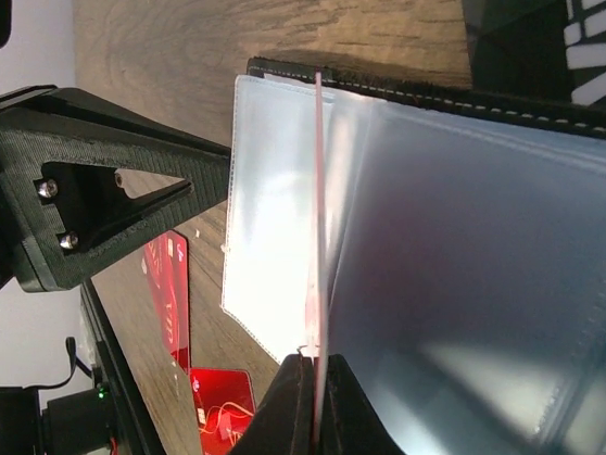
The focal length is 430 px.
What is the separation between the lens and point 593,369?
0.065m

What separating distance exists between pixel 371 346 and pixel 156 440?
340mm

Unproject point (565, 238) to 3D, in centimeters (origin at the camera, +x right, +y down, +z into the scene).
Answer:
(4.2, 0.2, 6.6)

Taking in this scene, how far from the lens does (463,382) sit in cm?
8.3

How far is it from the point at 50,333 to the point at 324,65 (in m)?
0.768

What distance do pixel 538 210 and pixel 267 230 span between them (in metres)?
0.090

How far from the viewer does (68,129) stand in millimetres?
143

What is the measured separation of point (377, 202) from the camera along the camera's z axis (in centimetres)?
10.0

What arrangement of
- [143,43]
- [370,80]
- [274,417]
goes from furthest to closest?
[143,43], [370,80], [274,417]

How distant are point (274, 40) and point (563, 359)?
130mm

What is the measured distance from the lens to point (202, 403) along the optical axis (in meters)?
0.242

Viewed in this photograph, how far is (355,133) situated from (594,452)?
0.253 ft

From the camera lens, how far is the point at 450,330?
85 millimetres

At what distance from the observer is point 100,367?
0.502 m

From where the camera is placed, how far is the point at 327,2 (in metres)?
0.123

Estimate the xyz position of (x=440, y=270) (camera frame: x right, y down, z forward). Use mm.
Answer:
(28, 9, 86)

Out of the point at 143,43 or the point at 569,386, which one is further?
the point at 143,43

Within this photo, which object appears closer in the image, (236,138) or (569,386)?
(569,386)

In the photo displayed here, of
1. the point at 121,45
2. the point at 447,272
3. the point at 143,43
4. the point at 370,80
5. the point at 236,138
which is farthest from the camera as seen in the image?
the point at 121,45

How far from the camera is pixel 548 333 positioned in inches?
2.74

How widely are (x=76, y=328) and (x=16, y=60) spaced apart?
0.436 metres

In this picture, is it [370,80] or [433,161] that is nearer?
[433,161]

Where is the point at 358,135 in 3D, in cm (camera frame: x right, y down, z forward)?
(1.4, -2.2, 10.3)
